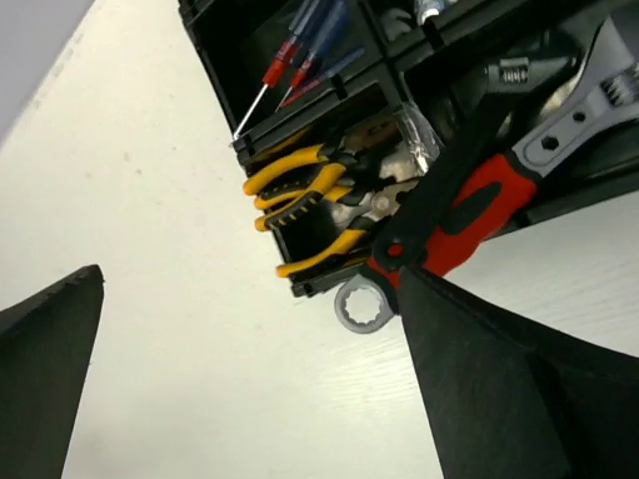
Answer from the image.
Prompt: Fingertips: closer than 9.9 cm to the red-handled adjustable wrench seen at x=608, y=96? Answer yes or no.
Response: no

